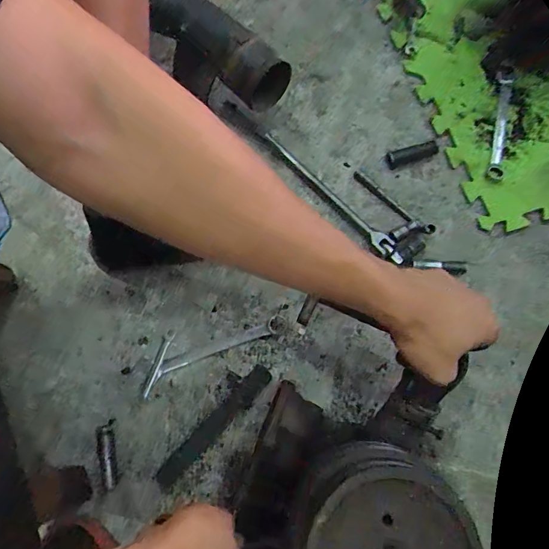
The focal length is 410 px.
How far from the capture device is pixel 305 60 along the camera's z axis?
2.231 ft

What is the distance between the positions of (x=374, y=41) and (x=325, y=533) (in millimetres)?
708

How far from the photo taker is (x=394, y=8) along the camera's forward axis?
2.210ft

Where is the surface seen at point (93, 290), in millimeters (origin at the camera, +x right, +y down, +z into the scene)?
(-269, 24, 607)

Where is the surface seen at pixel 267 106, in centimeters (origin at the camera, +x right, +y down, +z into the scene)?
(-1.0, -24.7, 60.3)

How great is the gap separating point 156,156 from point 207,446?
451 mm

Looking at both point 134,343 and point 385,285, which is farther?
point 134,343

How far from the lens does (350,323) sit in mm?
586

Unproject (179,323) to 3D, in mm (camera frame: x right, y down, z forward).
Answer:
(-139, 71, 598)

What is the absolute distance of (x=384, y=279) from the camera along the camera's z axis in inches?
11.98

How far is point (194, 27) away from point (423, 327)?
0.517 metres

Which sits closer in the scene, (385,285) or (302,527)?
(385,285)

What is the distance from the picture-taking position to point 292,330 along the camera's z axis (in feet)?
1.929

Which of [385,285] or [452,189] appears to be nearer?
[385,285]

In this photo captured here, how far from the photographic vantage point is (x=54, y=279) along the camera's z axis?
606 millimetres

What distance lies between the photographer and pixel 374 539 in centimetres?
34.6

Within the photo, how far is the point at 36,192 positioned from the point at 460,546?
2.259 feet

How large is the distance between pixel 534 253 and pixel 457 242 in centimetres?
11.2

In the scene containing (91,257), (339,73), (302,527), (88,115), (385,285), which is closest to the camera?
(88,115)

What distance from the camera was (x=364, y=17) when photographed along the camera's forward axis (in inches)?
26.77

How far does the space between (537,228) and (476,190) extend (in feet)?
0.343

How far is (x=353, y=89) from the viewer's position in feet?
2.167

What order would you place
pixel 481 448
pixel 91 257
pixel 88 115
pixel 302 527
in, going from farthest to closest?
pixel 91 257, pixel 481 448, pixel 302 527, pixel 88 115
